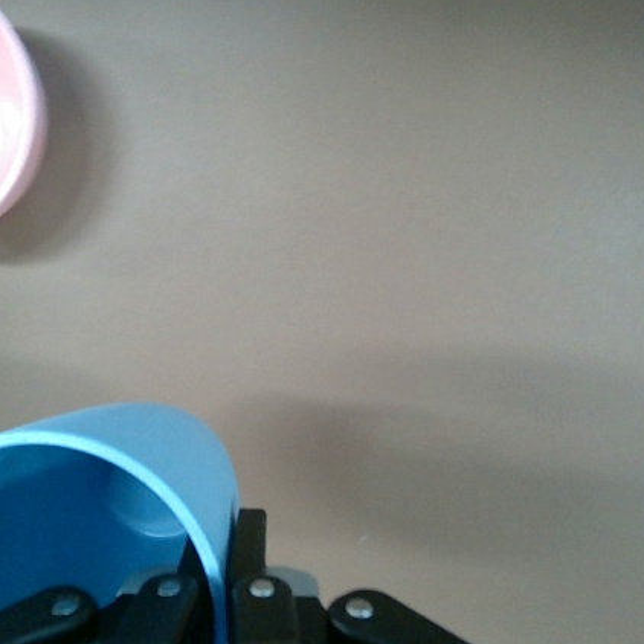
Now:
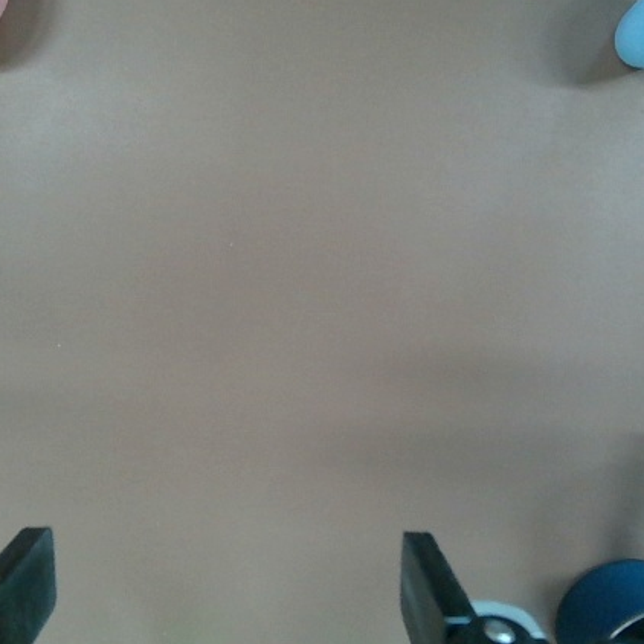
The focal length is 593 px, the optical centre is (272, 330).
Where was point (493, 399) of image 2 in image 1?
out of view
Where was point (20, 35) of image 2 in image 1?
[59, 212]
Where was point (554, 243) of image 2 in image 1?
out of view
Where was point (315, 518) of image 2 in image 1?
out of view
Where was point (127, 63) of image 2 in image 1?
[221, 255]
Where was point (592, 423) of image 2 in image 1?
out of view
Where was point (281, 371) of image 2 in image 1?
out of view
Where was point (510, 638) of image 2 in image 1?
on the gripper
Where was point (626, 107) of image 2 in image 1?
out of view
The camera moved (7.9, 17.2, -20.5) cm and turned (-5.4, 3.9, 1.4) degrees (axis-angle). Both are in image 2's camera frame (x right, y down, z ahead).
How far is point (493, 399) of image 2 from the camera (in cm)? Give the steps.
In image 1: out of view, so can't triangulate
Estimated depth ≈ 61.9 cm
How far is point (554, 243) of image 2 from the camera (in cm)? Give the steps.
In image 1: out of view, so can't triangulate
Estimated depth ≈ 58.3 cm
